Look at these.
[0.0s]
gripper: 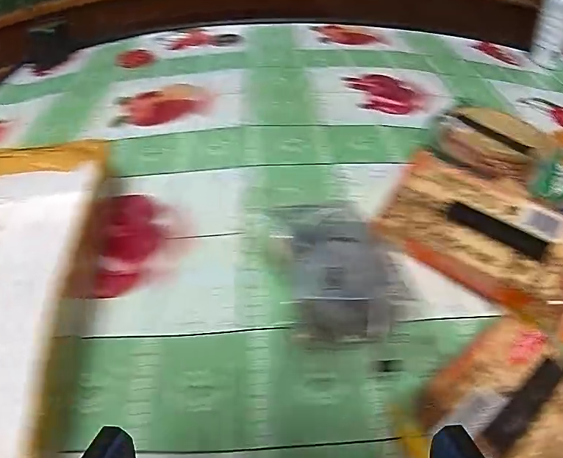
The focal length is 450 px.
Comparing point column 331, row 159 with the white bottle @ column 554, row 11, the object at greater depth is the white bottle @ column 554, row 11.
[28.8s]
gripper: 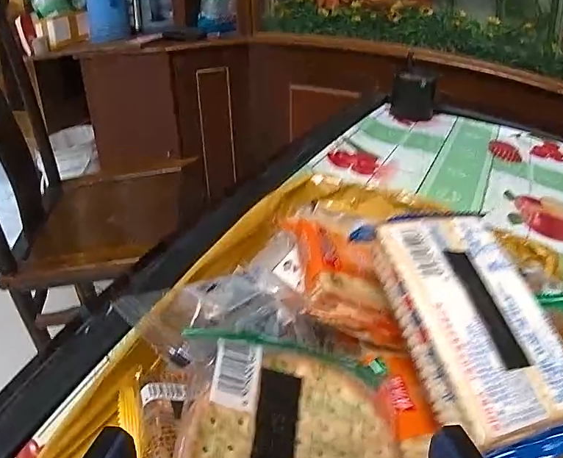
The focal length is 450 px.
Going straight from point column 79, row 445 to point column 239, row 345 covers 8.4 centimetres.
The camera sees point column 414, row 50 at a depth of 114.4 centimetres.
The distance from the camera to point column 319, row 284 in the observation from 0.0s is 17.4 centimetres.
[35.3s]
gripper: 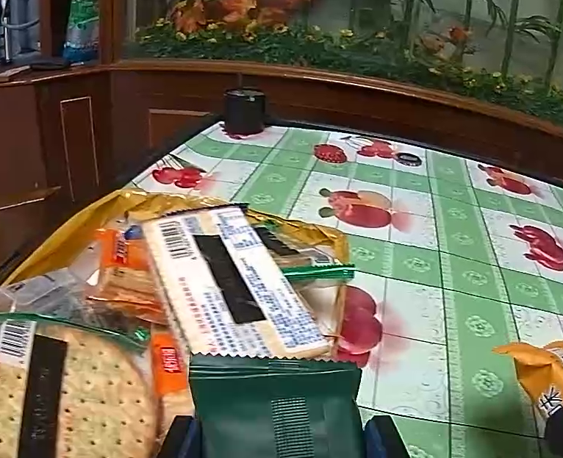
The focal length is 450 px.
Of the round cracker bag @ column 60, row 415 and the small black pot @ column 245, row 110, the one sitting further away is the small black pot.
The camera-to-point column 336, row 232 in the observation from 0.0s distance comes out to 18.6 centimetres.
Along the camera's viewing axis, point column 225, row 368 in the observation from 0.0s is 18.4 centimetres out.
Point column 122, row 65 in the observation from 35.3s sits 129.3 centimetres from the camera.
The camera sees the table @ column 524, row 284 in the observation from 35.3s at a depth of 36.0 centimetres.
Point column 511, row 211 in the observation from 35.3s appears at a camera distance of 50.0 centimetres.
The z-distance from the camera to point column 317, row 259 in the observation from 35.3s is 26.0 centimetres.
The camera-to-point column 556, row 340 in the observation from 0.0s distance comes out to 17.3 centimetres.
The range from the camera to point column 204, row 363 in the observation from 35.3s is 12.6 centimetres.
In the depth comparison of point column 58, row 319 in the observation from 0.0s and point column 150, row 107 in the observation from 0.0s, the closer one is point column 58, row 319 in the observation from 0.0s.
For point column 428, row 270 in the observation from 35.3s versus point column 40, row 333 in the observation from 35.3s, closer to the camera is point column 40, row 333 in the observation from 35.3s.
